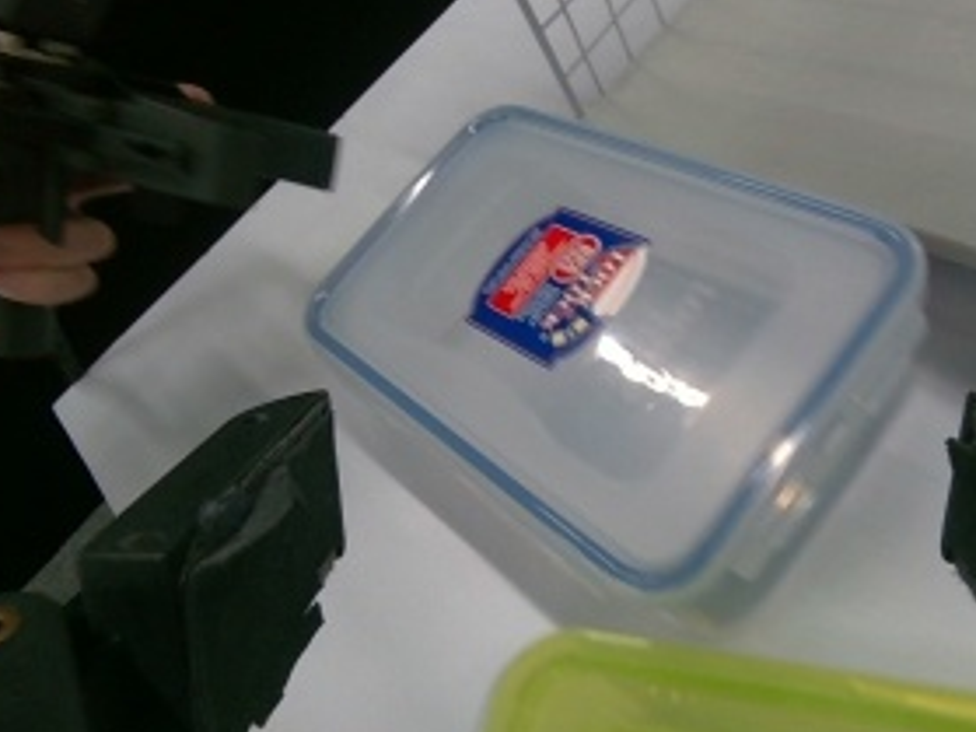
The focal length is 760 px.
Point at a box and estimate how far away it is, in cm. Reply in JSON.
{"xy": [617, 327], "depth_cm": 21.9}
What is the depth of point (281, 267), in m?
0.43
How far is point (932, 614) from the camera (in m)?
0.21
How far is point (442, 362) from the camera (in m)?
0.24
